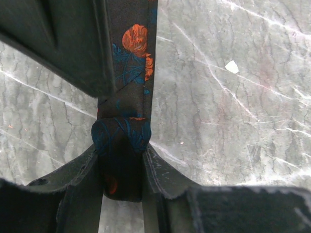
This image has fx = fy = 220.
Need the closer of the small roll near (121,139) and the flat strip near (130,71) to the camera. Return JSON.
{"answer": "small roll"}
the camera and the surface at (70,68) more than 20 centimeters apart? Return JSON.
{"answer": false}
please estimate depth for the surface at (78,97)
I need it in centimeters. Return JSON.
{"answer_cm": 15.9}
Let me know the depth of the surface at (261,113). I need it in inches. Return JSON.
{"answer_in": 6.6}
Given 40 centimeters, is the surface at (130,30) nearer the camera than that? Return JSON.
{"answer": true}
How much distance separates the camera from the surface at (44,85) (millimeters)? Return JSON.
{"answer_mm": 158}
